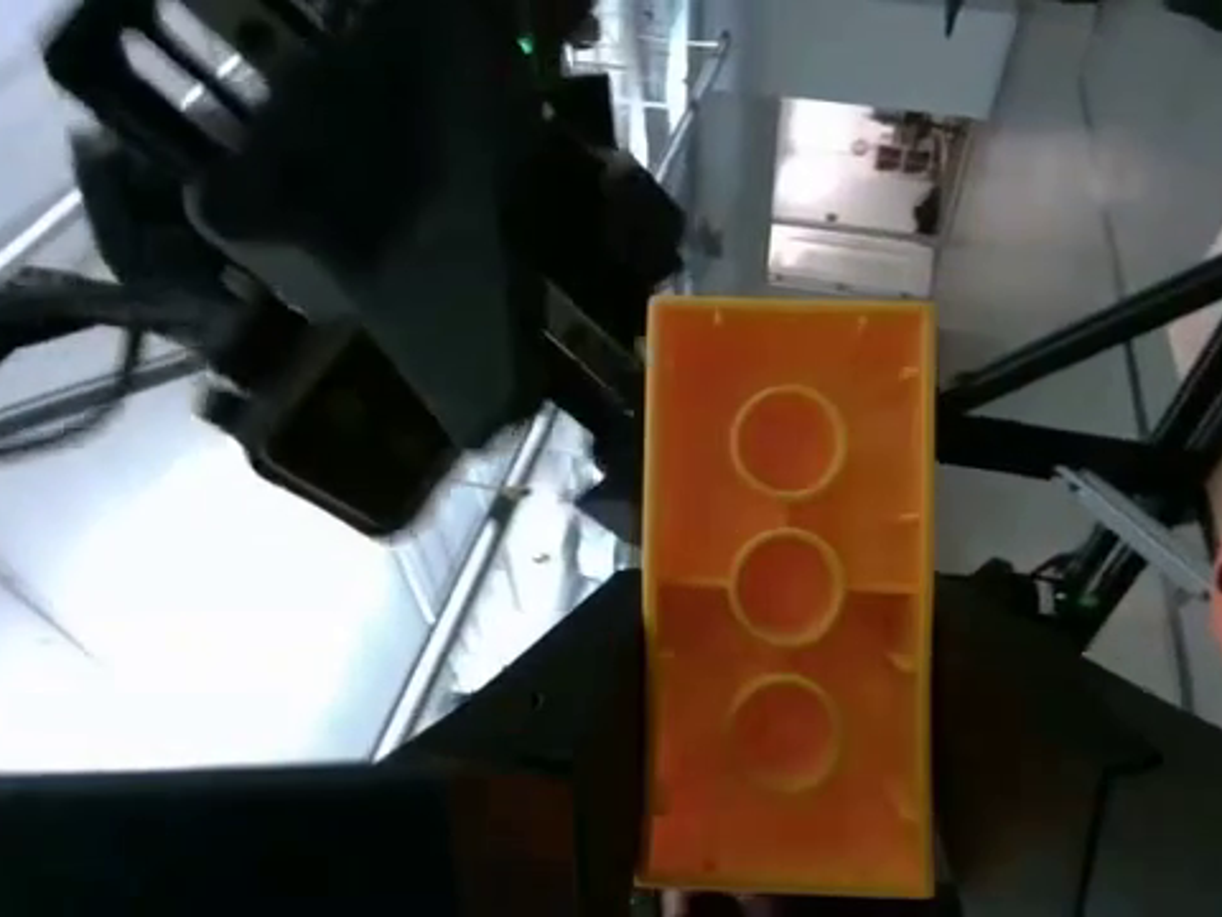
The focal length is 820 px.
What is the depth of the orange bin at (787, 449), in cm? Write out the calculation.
True size ≈ 3.1 cm
Opposite edges: (646, 595), (931, 599)
Size in the image = √((931 − 646)² + (599 − 595)²) = 285 px
Depth = focal length × true size / size in the image = 820 × 3.1 / 285 = 8.9 cm
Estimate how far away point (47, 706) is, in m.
2.266
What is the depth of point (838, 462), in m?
0.090
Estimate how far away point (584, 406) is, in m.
0.202
